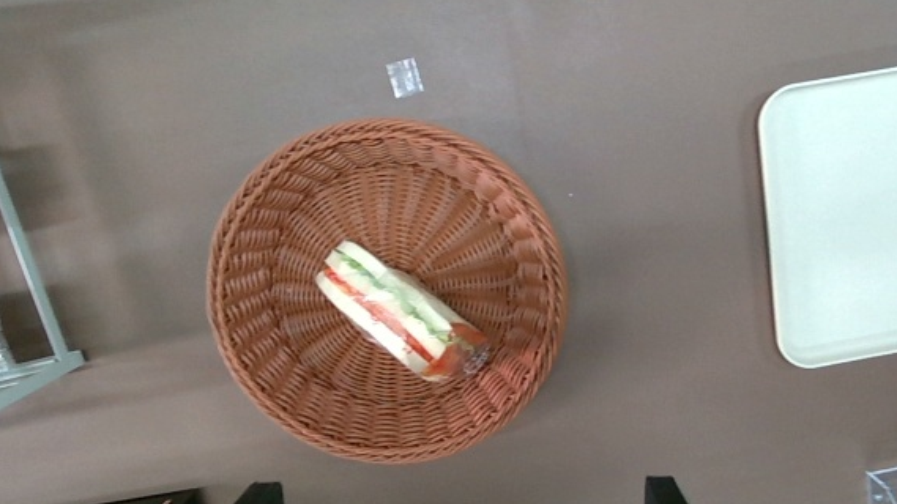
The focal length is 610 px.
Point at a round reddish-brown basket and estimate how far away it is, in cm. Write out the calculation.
Position in the image: (267, 380)
Opposite edges: (207, 291), (565, 291)
Span in the image = 565 - 207 = 358 px
True span ≈ 29.4 cm
Depth = focal length * true span / span in the image = 610 * 29.4 / 358 = 50.1 cm
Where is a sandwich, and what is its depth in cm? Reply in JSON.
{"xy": [402, 311], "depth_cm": 46.6}
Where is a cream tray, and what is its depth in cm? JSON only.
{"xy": [882, 226], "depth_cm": 56.2}
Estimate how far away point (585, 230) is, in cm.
55.7
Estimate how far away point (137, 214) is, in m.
0.542
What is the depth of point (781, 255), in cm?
56.3
